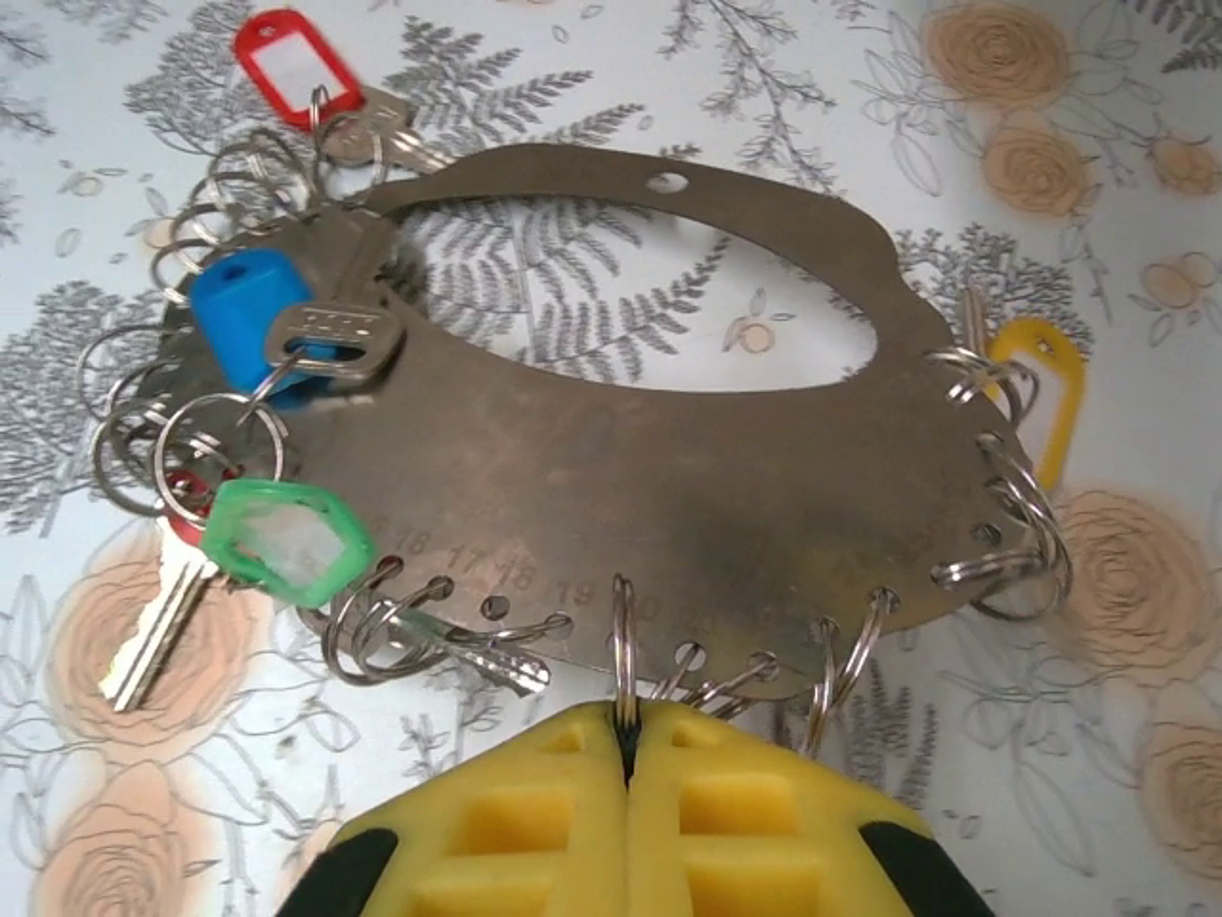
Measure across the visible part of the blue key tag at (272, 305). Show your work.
True size ≈ 2.2 cm
Opposite edges: (209, 339), (308, 286)
Size in the image = √((308 − 209)² + (339 − 286)²) = 112 px
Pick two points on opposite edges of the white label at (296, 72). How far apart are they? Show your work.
True size ≈ 1.4 cm
Opposite edges: (278, 88), (318, 56)
Size in the image = √((318 − 278)² + (88 − 56)²) = 51 px
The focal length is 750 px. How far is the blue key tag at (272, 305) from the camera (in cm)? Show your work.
Depth = focal length × true size / size in the image = 750 × 2.2 / 112 = 14.7 cm
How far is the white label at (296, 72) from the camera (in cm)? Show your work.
Depth = focal length × true size / size in the image = 750 × 1.4 / 51 = 20.6 cm
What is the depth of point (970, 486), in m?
0.14
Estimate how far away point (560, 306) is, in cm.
17.2
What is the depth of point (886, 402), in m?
0.14
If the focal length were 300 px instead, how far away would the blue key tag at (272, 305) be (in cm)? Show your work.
Depth = focal length × true size / size in the image = 300 × 2.2 / 112 = 5.9 cm
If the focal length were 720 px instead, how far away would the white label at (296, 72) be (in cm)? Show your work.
Depth = focal length × true size / size in the image = 720 × 1.4 / 51 = 19.8 cm
